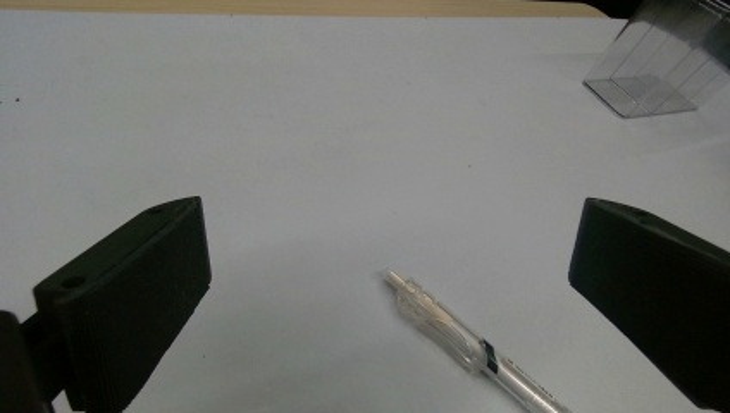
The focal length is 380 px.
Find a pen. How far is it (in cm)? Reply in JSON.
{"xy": [424, 312], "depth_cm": 18.0}
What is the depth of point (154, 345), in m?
0.069
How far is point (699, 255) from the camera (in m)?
0.066
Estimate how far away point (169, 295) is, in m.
0.073
